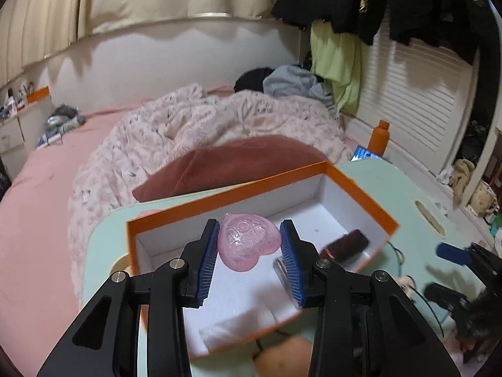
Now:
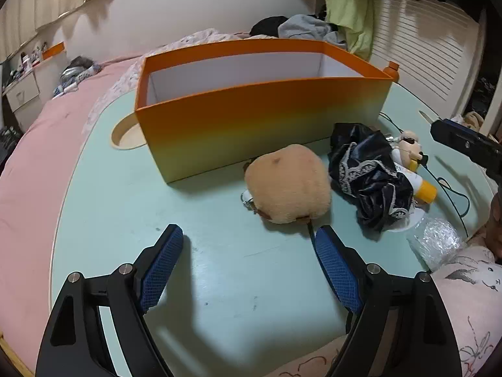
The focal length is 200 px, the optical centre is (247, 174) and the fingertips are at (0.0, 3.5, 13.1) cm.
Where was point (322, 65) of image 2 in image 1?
[321, 184]
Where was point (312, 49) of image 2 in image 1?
[316, 175]
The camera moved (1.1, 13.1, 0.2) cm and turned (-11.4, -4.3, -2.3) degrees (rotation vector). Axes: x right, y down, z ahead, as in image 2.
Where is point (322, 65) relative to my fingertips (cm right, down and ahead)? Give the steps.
Same point in image 1: (321, 184)
Lens distortion: too large to triangulate
Estimated depth ≈ 25.2 cm
Right of the camera ≈ 11.1 cm
Down from the camera ≈ -16.3 cm
From the fingertips = (right, down, depth) - fingertips = (11.1, -16.3, 25.2) - (0.0, 3.5, 13.1) = (11.1, -19.8, 12.1) cm
Between the fingers? no
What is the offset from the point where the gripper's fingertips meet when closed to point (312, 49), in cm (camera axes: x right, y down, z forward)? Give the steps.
Same point in image 1: (316, 175)
Lens distortion: too large to triangulate
Estimated depth ≈ 23.2 cm
Right of the camera ≈ 9.2 cm
Down from the camera ≈ -17.6 cm
From the fingertips = (right, down, depth) - fingertips = (9.2, -17.6, 23.2) - (0.0, 3.5, 13.1) = (9.2, -21.1, 10.1) cm
Between the fingers? no
